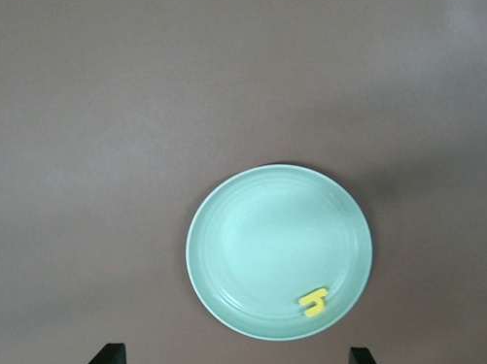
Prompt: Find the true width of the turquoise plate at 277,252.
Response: 19.9 centimetres

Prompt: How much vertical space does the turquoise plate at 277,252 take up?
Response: 2.3 centimetres

